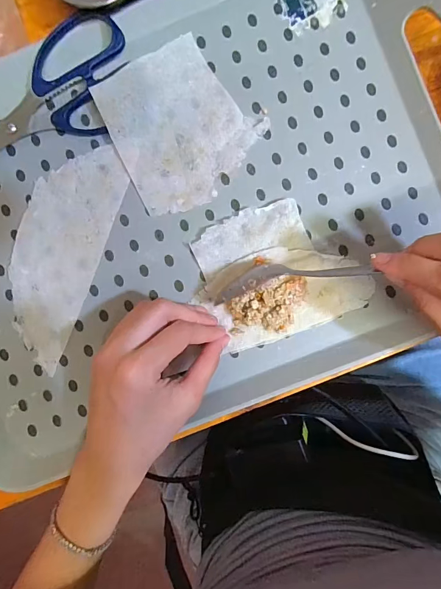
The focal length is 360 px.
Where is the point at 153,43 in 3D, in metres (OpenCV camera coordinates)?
(-0.050, -0.187, 0.266)

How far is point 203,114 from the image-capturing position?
272 millimetres

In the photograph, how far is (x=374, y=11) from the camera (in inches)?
10.28

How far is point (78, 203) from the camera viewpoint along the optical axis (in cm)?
27.3

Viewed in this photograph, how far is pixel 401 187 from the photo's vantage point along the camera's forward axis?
10.52 inches

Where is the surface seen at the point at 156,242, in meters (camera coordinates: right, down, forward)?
(-0.049, -0.040, 0.275)

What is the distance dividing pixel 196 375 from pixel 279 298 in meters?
0.082

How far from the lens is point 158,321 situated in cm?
23.0

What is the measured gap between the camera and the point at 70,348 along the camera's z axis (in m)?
0.276

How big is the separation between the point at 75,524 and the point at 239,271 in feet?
0.660

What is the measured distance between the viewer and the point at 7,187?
0.907 ft

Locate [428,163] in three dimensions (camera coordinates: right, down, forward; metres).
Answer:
(0.153, -0.097, 0.263)

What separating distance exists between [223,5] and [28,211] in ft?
0.703

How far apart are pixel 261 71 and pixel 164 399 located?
0.815ft

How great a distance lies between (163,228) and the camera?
275 millimetres

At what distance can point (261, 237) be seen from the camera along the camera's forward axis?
0.889 feet

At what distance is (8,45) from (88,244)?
164 mm

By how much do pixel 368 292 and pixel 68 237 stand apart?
0.231 metres
